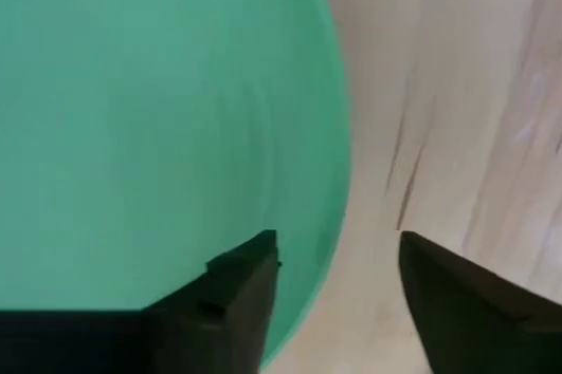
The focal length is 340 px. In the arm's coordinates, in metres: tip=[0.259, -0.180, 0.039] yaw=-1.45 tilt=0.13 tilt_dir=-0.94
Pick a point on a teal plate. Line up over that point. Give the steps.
Teal plate: at (152, 132)
Where the gripper would land: (312, 213)
Offset right in the picture ~ -0.062 m
Offset up in the picture ~ 0.033 m
Picture right, in the arm's axes = (cos(yaw), sin(yaw)) = (cos(-1.45), sin(-1.45)) = (0.121, -0.993)
Picture up, in the arm's axes = (-sin(yaw), cos(yaw)) = (0.993, 0.121)
Move = offset right * picture right + offset up * picture up = -0.062 * (0.121, -0.993) + 0.033 * (0.993, 0.121) = (0.025, 0.066) m
Target = tip + move = (0.259, -0.180) + (0.025, 0.066) = (0.284, -0.114) m
Distance to move = sqrt(0.025**2 + 0.066**2) = 0.071 m
Already lined up (within 0.02 m)? 0.071 >= 0.02, so no
